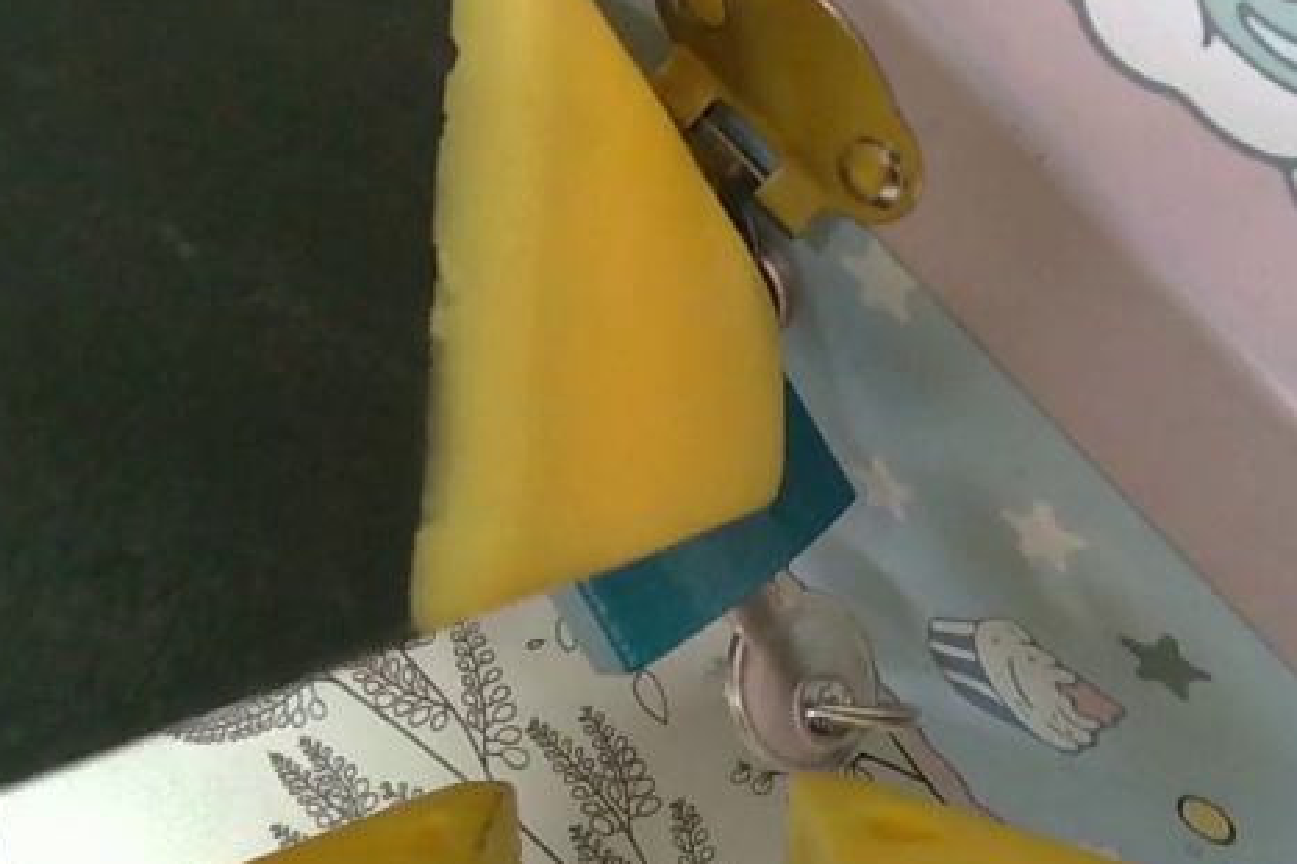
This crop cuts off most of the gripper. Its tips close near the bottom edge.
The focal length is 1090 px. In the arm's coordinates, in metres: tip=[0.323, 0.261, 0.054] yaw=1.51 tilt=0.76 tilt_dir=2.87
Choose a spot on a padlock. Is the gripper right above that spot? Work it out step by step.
Padlock: pixel (698, 573)
Where the gripper would land: (586, 809)
Offset right in the image ~ -0.002 m
Offset up in the image ~ 0.018 m
Image right, in the arm's axes = (cos(yaw), sin(yaw)) = (cos(1.51), sin(1.51)) = (0.061, 0.998)
Image up, in the arm's axes = (-sin(yaw), cos(yaw)) = (-0.998, 0.061)
Move = offset right * image right + offset up * image up = -0.002 * (0.061, 0.998) + 0.018 * (-0.998, 0.061) = (-0.018, -0.001) m
Target = tip + move = (0.323, 0.261) + (-0.018, -0.001) = (0.305, 0.260) m
Length of the move = sqrt((-0.018)**2 + (-0.001)**2) = 0.018 m
Lined up (within 0.02 m)? 0.018 < 0.02, so yes
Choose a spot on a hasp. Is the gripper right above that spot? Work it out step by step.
Hasp: pixel (787, 70)
Where the gripper would land: (586, 809)
Offset right in the image ~ -0.001 m
Offset up in the image ~ 0.045 m
Image right, in the arm's axes = (cos(yaw), sin(yaw)) = (cos(1.51), sin(1.51)) = (0.061, 0.998)
Image up, in the arm's axes = (-sin(yaw), cos(yaw)) = (-0.998, 0.061)
Move = offset right * image right + offset up * image up = -0.001 * (0.061, 0.998) + 0.045 * (-0.998, 0.061) = (-0.045, 0.002) m
Target = tip + move = (0.323, 0.261) + (-0.045, 0.002) = (0.278, 0.263) m
Length of the move = sqrt((-0.045)**2 + 0.002**2) = 0.045 m
Lined up (within 0.02 m)? 0.045 >= 0.02, so no
